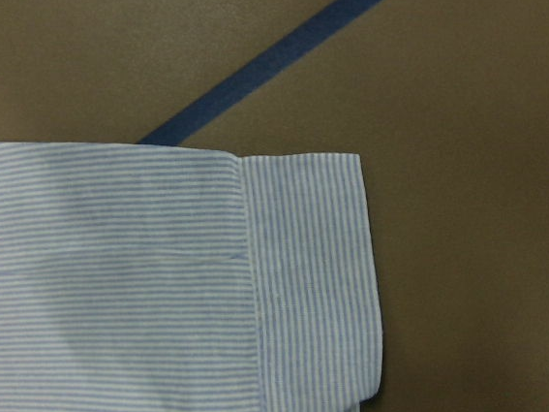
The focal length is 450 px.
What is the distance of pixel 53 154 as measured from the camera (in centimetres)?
17.3

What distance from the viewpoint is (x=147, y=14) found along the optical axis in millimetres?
172

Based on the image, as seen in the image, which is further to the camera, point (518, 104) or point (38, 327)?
point (38, 327)

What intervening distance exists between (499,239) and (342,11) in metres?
0.099

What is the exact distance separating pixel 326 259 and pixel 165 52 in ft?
0.328

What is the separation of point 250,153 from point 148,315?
7.3 cm

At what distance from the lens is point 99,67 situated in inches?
6.87

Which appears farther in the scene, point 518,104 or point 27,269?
point 27,269

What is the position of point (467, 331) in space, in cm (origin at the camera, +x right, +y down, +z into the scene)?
(6.8, 4.4, 16.0)

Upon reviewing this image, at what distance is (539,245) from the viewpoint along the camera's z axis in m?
0.156

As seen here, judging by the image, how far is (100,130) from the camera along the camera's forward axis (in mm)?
175

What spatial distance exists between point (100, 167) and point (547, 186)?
0.162 meters

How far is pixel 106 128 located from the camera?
0.175m

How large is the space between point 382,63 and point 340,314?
92mm

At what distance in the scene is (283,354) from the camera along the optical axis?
164mm

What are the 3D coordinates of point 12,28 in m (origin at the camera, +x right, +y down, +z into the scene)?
(-0.107, -0.072, 0.179)

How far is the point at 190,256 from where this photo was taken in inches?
6.62

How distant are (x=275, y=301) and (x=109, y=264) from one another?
0.214 ft

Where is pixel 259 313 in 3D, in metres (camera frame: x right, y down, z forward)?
(-0.005, 0.039, 0.165)

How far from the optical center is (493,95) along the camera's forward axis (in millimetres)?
157
